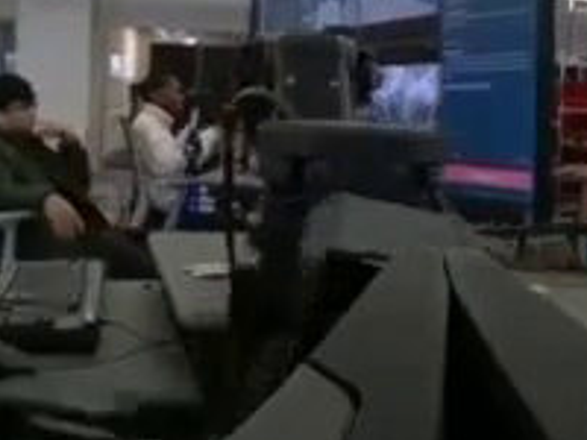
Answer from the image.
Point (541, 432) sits 6.7 cm from the camera.
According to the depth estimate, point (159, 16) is 513.1 cm from the camera.
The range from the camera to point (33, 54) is 519.0 cm.
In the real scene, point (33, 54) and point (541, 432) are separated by 539.4 cm, point to point.
